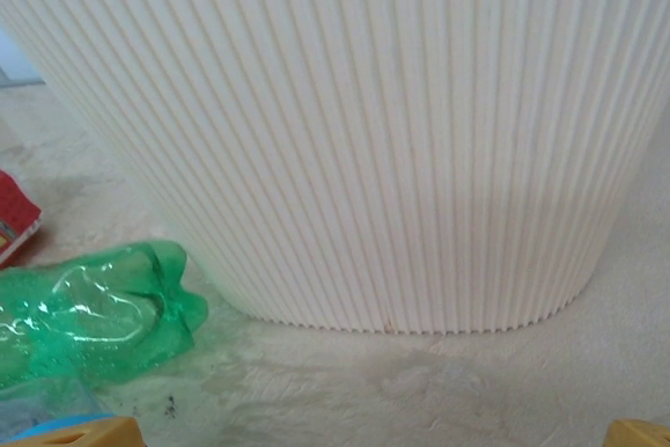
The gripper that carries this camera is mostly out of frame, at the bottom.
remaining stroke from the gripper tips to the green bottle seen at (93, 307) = 3.1 in.
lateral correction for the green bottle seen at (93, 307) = Left.
